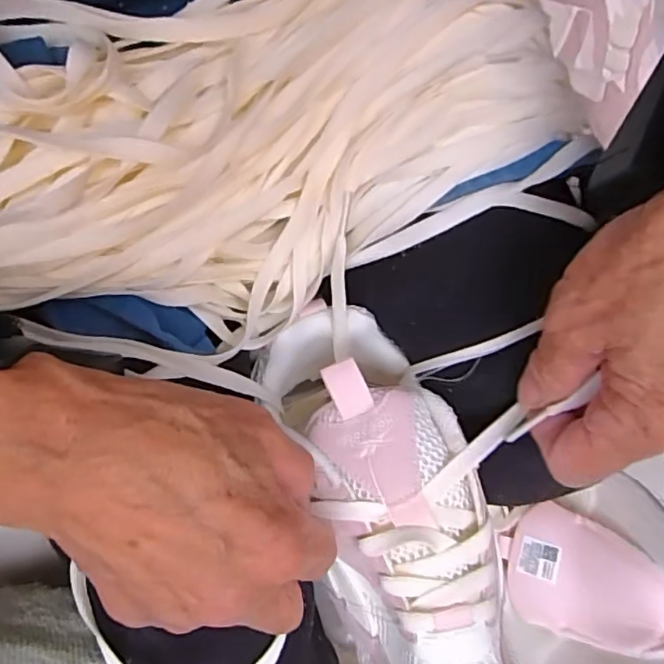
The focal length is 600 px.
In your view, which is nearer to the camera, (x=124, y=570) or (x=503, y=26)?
(x=124, y=570)

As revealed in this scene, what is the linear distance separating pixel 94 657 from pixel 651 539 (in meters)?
0.38

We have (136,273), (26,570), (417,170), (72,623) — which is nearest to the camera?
(136,273)

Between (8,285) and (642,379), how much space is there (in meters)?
0.23

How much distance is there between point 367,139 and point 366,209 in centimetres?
2.9

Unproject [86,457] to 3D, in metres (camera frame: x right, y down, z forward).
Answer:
(-0.070, 0.036, 0.165)

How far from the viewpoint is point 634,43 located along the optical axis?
613mm

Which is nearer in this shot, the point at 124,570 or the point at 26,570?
the point at 124,570

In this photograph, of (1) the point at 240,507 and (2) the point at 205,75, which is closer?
(1) the point at 240,507

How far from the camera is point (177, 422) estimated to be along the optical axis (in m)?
0.18

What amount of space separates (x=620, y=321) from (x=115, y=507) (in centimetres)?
16.1

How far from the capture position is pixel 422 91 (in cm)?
26.3

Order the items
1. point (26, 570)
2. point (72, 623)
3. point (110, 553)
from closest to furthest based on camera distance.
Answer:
point (110, 553) → point (72, 623) → point (26, 570)

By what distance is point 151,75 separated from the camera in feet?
0.78

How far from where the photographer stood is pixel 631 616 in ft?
1.21

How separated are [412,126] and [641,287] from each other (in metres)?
0.12

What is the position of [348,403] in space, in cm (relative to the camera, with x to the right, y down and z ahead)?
(0.6, 3.1, 25.4)

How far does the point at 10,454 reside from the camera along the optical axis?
0.16 m

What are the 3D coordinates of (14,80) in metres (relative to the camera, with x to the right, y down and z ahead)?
(-0.112, -0.088, 0.212)

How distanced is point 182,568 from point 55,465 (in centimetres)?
5.0

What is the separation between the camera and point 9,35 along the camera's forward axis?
0.754ft

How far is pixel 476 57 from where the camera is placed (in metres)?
0.26

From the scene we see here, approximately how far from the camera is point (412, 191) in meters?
0.27
